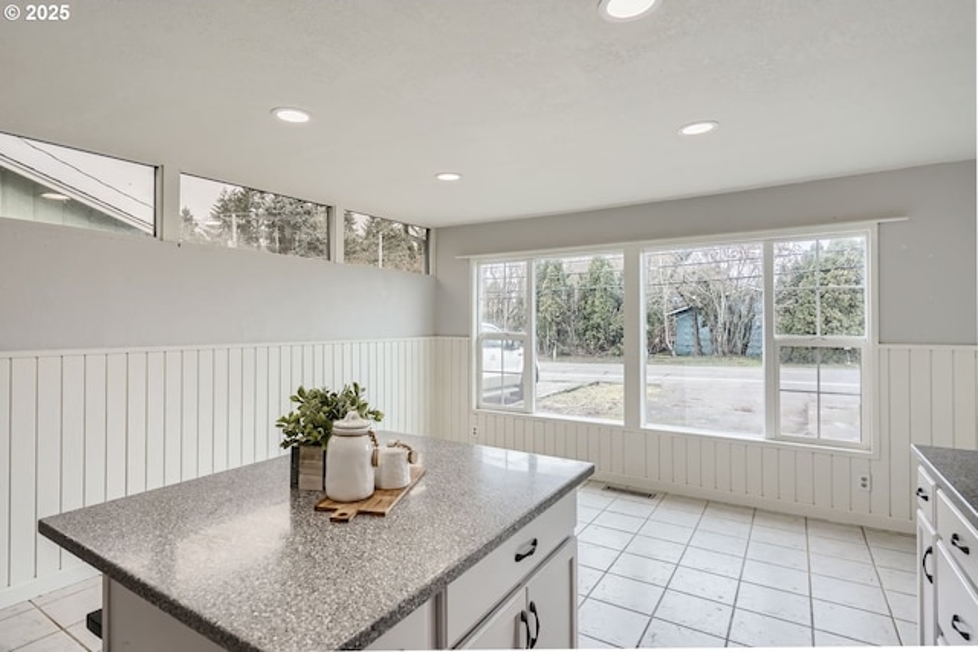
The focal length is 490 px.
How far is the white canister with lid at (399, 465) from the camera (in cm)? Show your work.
Endpoints: (396, 441), (396, 489)
Actual size ≈ 14.6 cm
Size in the image = 489 - 441 = 48 px
Depth = focal length · actual size / size in the image = 490 · 14.6 / 48 = 149.0 cm
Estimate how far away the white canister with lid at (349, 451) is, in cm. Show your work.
Endpoints: (349, 411), (349, 502)
Actual size ≈ 25.7 cm
Size in the image = 502 - 411 = 91 px
Depth = focal length · actual size / size in the image = 490 · 25.7 / 91 = 138.4 cm
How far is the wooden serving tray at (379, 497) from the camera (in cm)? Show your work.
Endpoints: (316, 511), (426, 471)
Actual size ≈ 32.0 cm
Size in the image = √((426 - 316)² + (511 - 471)²) = 117 px
Depth = focal length · actual size / size in the image = 490 · 32.0 / 117 = 134.0 cm
